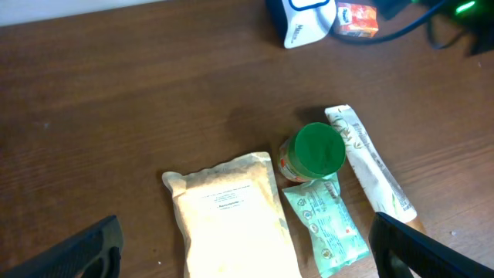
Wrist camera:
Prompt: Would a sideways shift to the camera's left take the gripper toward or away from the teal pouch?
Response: Away from

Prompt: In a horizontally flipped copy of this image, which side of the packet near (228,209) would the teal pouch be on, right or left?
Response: Left

